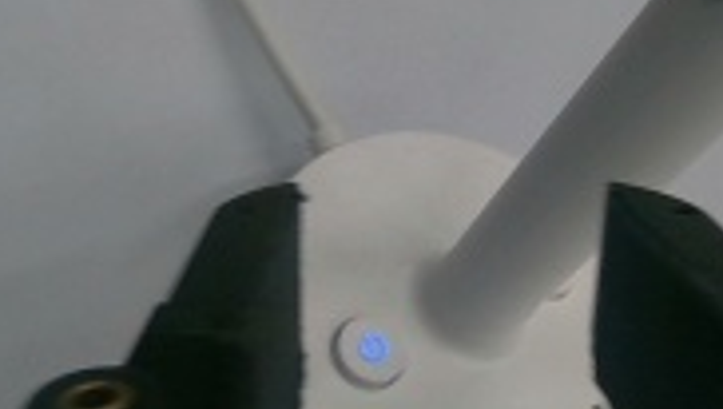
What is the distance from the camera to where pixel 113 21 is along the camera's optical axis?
250 mm

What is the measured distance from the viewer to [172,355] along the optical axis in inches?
2.92

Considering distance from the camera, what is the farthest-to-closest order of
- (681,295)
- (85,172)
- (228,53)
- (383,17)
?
1. (383,17)
2. (228,53)
3. (85,172)
4. (681,295)

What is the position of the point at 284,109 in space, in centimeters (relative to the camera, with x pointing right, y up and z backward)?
(-2.2, 2.8, -25.3)

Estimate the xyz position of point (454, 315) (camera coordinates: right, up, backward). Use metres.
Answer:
(0.020, -0.024, -0.185)

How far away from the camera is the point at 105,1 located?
253 millimetres

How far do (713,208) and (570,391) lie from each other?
0.125 meters

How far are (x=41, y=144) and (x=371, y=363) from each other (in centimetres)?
10.6

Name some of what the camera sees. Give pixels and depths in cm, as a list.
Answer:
- lit blue button [371,351]: 18.2 cm
- stem [645,81]: 12.7 cm

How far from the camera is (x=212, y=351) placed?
7.4 centimetres

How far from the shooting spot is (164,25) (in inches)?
10.05

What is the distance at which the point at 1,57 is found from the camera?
0.764ft

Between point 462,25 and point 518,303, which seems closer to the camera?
point 518,303

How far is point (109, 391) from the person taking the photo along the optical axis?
0.069 meters

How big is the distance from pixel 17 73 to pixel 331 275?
10.7 centimetres

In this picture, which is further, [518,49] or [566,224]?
[518,49]

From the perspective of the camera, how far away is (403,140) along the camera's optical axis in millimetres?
219
